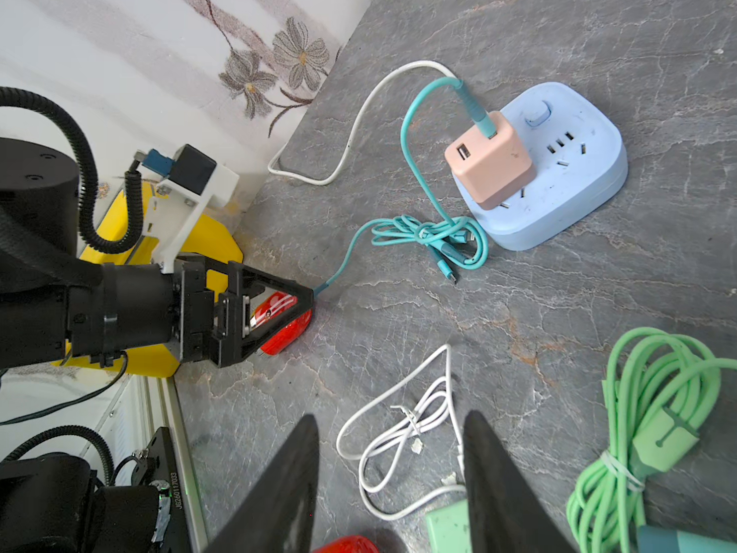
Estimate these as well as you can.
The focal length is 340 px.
side-to-side offset of the blue power strip near (583, 179) from fingertips
A) 11.6 cm to the left
B) 11.6 cm to the right
B

Before grasping the pink charger near (489, 163), what lateral and vertical alignment move is needed?
A) 6.0 cm to the right and 3.7 cm up
B) 6.0 cm to the right and 3.7 cm down
C) 6.0 cm to the left and 3.7 cm up
D) 6.0 cm to the left and 3.7 cm down
A

How big a vertical shift, in the gripper's frame, aims the gripper at the blue power strip near (583, 179)?
A) 2.9 cm down
B) 2.9 cm up
B

How far past the fingertips, in the pointing direction, is the blue power strip near (583, 179)?
A) 25.7 cm
B) 13.4 cm
B

